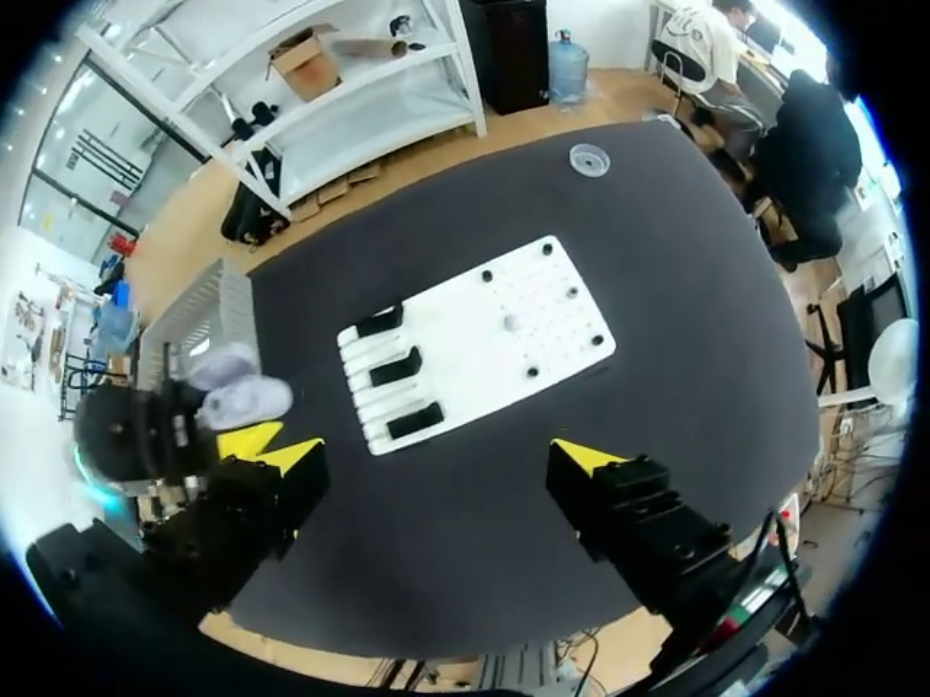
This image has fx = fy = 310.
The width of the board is 0.16 meters.
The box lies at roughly 0.44 meters from the camera.
